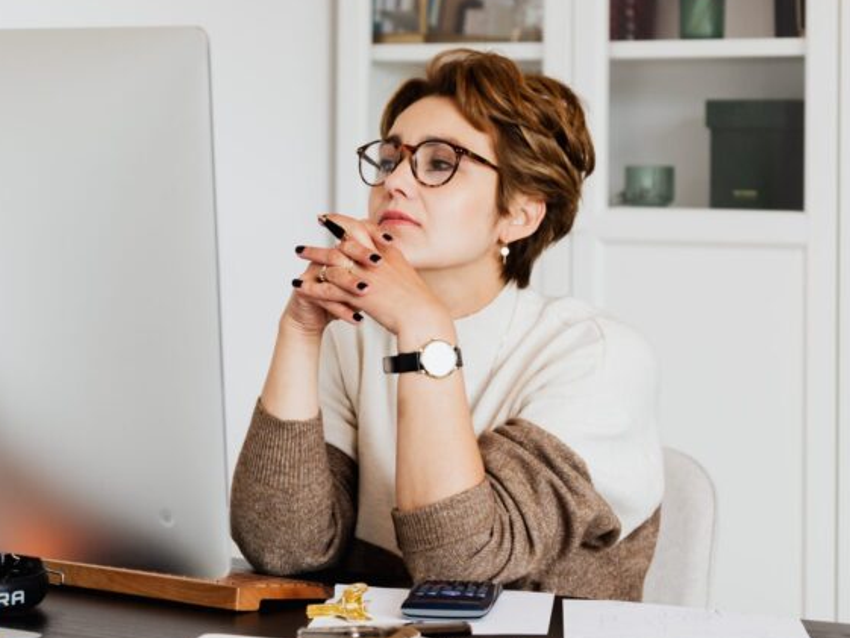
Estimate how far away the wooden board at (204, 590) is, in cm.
181.1
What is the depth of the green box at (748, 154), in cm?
332.6
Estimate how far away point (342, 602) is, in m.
1.692
